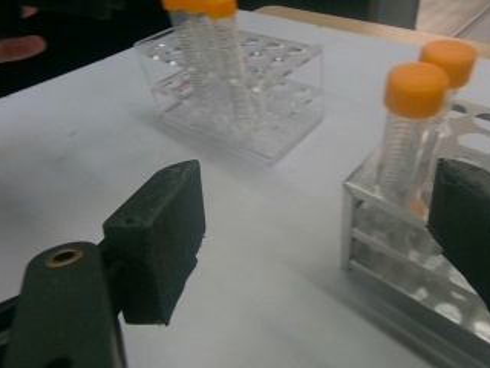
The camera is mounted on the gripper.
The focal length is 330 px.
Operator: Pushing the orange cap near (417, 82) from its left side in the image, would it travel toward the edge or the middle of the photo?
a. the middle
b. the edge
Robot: b.
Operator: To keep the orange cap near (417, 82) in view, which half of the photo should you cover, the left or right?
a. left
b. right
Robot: a.
